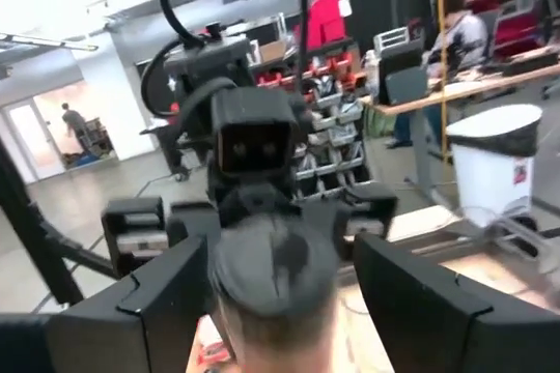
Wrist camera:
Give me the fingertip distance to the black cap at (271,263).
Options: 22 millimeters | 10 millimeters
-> 10 millimeters
